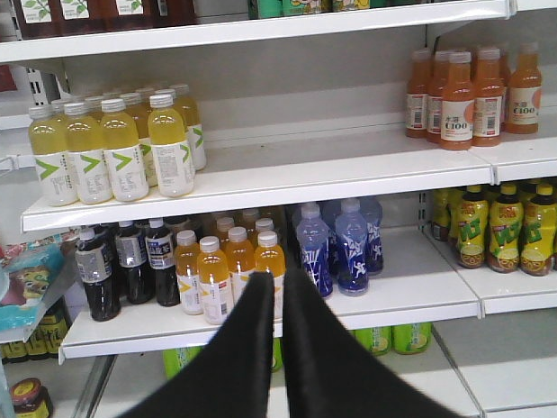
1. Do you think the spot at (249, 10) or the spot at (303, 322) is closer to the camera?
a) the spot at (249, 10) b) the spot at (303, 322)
b
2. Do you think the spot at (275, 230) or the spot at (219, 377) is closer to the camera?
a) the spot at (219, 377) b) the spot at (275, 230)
a
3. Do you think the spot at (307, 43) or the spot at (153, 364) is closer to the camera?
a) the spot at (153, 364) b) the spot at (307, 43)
b
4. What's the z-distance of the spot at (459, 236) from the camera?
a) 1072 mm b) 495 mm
a
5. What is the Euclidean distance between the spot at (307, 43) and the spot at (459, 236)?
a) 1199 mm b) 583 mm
b
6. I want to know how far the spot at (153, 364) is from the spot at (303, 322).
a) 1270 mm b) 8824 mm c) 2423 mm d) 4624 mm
a
